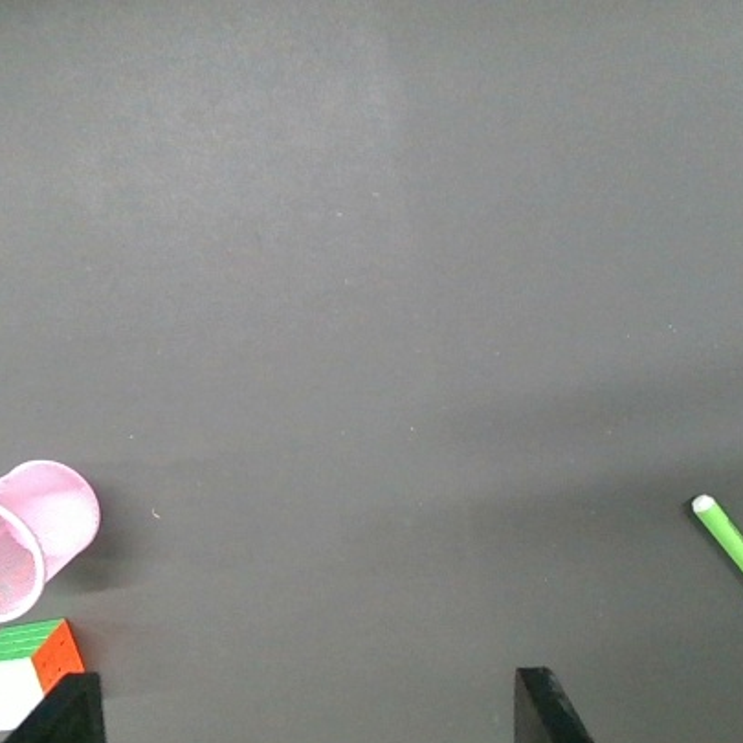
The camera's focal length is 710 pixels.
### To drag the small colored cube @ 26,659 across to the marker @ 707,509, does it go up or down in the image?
up

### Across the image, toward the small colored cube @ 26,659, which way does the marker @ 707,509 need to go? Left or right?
left

